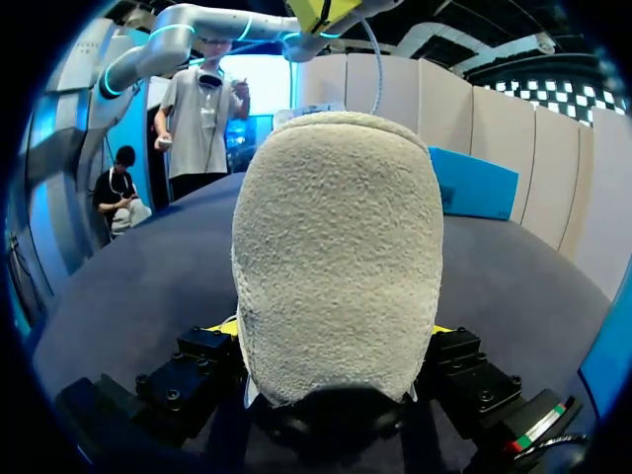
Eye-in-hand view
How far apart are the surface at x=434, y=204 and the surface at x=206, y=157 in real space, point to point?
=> Roughly 121.4 centimeters.
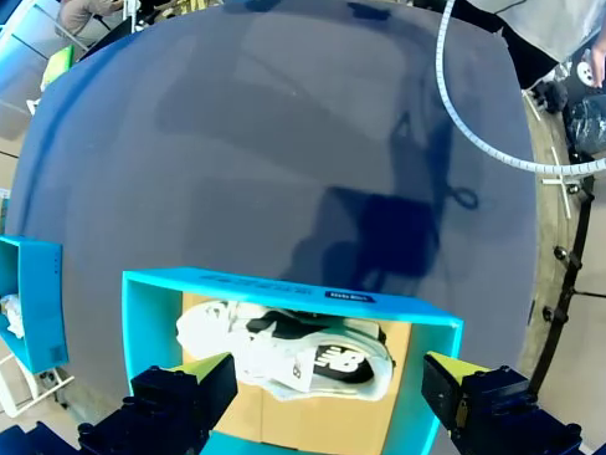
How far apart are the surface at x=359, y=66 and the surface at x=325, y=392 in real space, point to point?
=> Roughly 50.8 centimeters.
